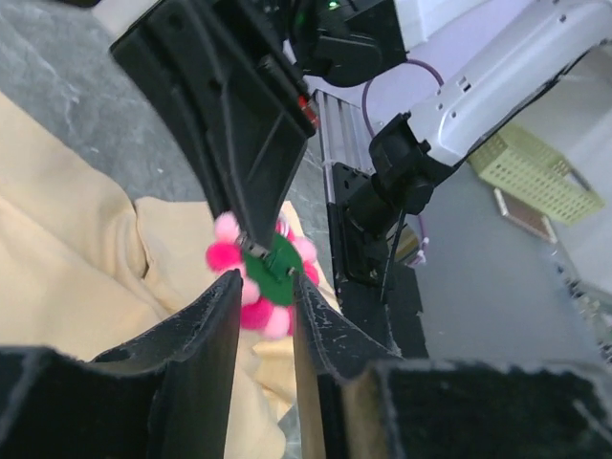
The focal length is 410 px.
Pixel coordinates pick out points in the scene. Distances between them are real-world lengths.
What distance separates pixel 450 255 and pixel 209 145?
19.79 inches

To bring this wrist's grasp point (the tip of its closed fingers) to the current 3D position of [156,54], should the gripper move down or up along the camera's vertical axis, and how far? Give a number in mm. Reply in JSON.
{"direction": "up", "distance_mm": 103}

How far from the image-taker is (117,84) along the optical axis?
1.581ft

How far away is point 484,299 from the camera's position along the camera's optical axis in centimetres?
60.0

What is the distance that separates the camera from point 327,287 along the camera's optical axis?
17.69 inches

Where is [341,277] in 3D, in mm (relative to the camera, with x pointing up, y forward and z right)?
(-56, 478, 40)

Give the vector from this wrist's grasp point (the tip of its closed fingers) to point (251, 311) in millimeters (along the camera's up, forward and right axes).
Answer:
(-18, 33, -10)

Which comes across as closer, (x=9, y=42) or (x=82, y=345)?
(x=82, y=345)

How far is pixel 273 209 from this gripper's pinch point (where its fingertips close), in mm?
70

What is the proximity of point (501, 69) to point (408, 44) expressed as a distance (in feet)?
0.42

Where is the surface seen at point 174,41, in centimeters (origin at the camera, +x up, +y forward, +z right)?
(8.7, 18.8, -6.1)

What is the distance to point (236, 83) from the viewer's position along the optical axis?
0.21 meters

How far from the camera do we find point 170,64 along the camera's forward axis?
0.654 ft

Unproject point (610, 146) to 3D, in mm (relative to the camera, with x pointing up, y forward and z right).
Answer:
(220, 1133, 807)

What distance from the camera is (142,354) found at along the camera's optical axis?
0.07 metres

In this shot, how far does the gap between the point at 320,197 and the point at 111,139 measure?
26.3cm

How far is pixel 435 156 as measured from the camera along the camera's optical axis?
43.1 cm

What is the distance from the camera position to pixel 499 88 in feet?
1.28

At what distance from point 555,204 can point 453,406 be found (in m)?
0.98

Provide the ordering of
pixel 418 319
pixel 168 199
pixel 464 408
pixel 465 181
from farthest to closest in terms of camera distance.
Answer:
pixel 465 181
pixel 418 319
pixel 168 199
pixel 464 408

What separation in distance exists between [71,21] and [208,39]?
44.9 cm

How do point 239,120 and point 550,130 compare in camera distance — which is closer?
point 239,120

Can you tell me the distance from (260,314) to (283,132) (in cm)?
10.3

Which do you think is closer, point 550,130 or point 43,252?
point 43,252

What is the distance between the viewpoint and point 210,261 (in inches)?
7.14

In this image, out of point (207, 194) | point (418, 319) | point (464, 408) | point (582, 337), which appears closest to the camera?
point (464, 408)

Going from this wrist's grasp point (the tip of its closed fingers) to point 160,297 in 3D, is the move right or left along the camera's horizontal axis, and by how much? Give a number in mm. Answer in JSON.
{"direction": "left", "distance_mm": 107}
